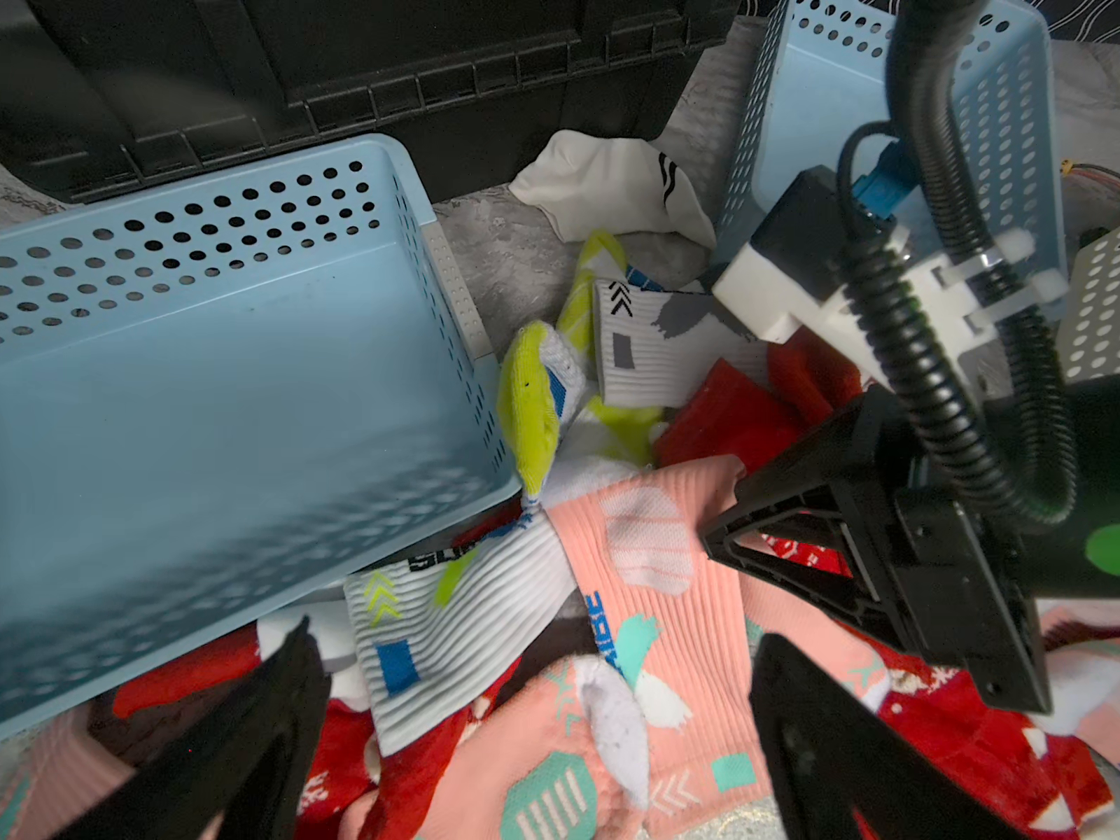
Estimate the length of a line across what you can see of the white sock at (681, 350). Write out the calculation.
Actual size: about 7.3 cm
Edges: (681, 292), (681, 406)
Size in the image = 406 - 292 = 114 px
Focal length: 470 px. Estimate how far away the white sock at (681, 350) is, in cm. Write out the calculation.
Distance = focal length * actual size / size in the image = 470 * 7.3 / 114 = 30.1 cm
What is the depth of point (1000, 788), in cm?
25.1
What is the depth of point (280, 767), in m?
0.08
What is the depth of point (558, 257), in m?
0.36
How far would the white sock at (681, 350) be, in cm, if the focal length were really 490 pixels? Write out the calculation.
Distance = focal length * actual size / size in the image = 490 * 7.3 / 114 = 31.4 cm
